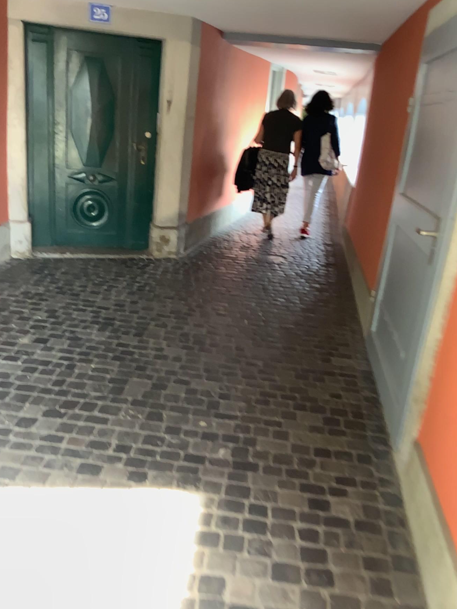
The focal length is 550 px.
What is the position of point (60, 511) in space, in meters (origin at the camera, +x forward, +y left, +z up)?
(2.02, 0.61, -0.75)

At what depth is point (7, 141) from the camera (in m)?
4.45

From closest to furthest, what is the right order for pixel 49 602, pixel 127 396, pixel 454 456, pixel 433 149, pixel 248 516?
pixel 49 602, pixel 454 456, pixel 248 516, pixel 433 149, pixel 127 396

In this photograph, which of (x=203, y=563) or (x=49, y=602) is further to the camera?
(x=203, y=563)

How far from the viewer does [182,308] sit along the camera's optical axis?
4.10 m

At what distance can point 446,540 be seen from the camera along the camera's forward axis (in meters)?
1.77

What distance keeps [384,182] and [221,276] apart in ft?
5.29

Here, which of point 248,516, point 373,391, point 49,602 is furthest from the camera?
point 373,391

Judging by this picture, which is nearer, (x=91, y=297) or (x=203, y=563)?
(x=203, y=563)

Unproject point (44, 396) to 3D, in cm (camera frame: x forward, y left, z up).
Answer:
(277, 92, -46)

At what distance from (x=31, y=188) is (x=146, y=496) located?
363 cm

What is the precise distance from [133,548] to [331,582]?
0.68 m

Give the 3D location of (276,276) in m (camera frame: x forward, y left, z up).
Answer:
(4.94, -0.43, 0.25)

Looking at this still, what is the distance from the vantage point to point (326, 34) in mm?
4592

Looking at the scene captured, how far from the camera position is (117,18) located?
4649mm

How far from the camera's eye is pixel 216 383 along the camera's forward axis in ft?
10.1

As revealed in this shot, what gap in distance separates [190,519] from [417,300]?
139 cm

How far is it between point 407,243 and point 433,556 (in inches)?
63.1

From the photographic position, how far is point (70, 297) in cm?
411

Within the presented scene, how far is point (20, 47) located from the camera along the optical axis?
14.6 ft

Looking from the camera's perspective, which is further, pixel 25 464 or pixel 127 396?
pixel 127 396

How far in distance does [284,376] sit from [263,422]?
0.55 metres

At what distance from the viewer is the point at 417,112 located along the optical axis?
316 centimetres
